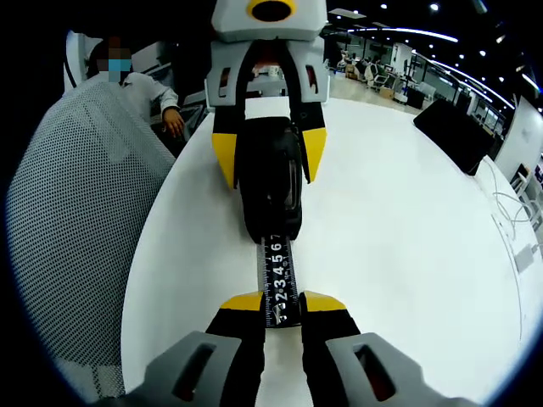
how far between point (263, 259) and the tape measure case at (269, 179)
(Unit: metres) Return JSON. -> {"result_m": 0.058}
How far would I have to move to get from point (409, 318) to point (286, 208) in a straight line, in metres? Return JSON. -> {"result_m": 0.144}
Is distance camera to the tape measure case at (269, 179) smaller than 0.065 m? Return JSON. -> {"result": false}
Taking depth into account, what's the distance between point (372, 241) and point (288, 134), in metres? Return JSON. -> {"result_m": 0.122}
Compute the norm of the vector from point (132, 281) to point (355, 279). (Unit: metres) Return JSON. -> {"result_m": 0.208}
